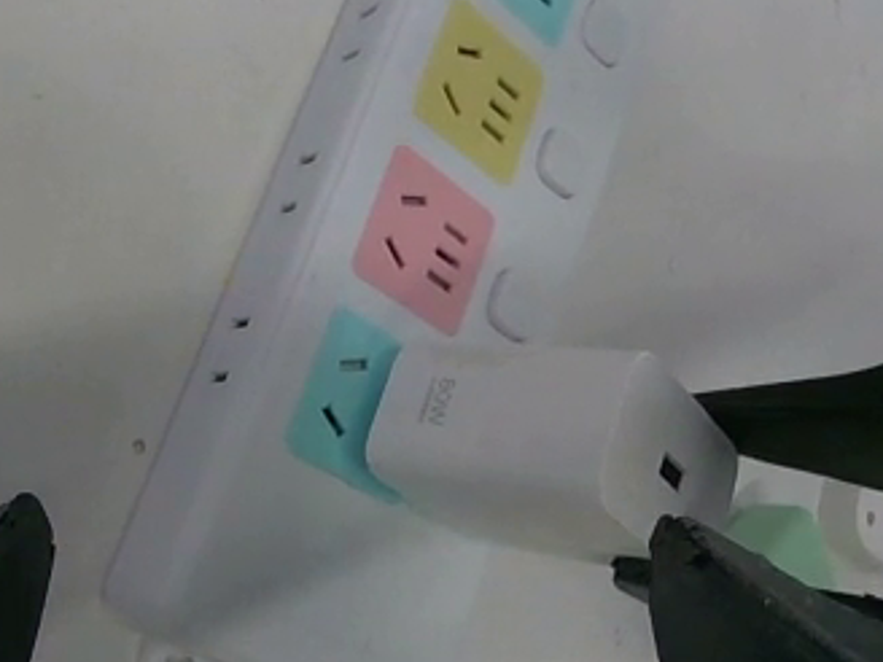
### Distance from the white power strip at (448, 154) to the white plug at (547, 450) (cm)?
8.9 centimeters.

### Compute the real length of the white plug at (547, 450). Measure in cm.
7.6 centimeters.

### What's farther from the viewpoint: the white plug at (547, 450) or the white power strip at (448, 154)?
The white power strip.

